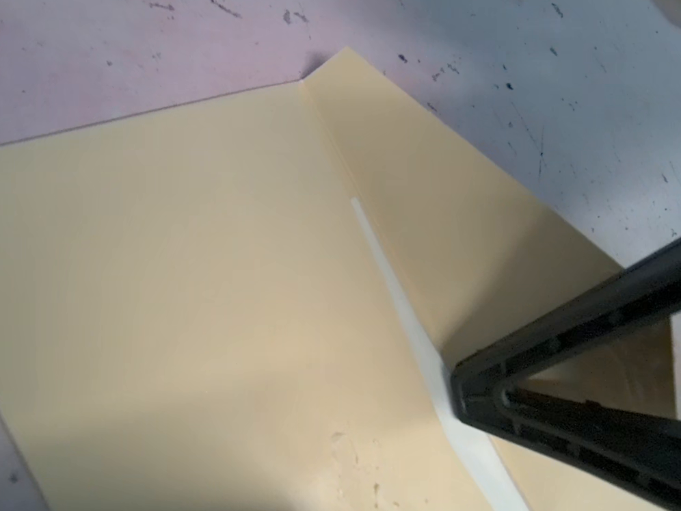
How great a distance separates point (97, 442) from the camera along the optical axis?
0.087 metres

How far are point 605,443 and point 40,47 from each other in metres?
0.163

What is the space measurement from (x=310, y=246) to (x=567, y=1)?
0.237 metres

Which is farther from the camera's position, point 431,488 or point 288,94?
point 288,94

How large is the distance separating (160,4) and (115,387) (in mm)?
103

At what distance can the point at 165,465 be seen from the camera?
91 mm

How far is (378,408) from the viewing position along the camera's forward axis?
0.403 ft

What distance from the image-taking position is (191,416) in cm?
9.8

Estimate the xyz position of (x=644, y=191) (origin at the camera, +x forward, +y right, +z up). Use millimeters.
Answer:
(257, 154, 27)

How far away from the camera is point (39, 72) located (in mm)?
113

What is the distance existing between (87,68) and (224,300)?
65 mm

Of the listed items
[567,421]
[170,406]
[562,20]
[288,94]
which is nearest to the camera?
[170,406]

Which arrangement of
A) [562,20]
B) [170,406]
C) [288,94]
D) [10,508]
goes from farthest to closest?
[562,20] > [288,94] > [170,406] > [10,508]

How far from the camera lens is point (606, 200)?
234mm

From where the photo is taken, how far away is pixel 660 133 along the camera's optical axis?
293 mm

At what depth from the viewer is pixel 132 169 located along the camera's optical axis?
11.4 centimetres

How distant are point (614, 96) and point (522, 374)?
0.212m

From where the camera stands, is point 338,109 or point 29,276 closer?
point 29,276

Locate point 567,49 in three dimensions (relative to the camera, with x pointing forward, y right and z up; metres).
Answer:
(0.266, 0.114, 0.094)

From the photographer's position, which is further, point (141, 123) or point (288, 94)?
point (288, 94)

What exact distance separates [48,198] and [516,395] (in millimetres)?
127

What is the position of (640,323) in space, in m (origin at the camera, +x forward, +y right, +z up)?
(0.102, 0.063, -0.014)

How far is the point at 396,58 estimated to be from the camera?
188 mm
